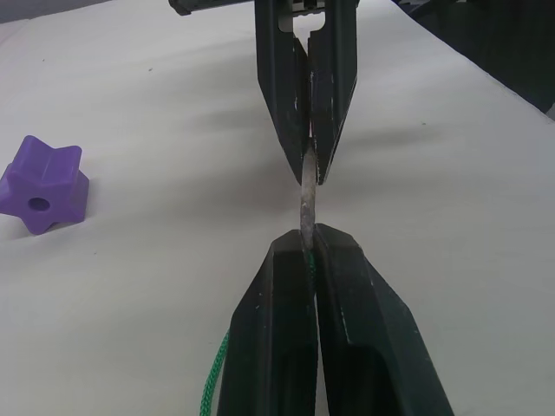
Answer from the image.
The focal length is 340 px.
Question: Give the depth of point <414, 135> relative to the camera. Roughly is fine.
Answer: ~16 cm

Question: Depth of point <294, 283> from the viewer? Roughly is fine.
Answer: ~7 cm

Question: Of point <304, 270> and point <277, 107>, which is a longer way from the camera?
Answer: point <277, 107>

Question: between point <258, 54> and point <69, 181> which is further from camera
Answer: point <69, 181>

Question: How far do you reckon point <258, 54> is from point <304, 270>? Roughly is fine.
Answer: ~7 cm

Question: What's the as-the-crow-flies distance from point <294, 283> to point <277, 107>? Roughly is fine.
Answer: ~6 cm

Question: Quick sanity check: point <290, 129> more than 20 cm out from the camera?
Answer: no

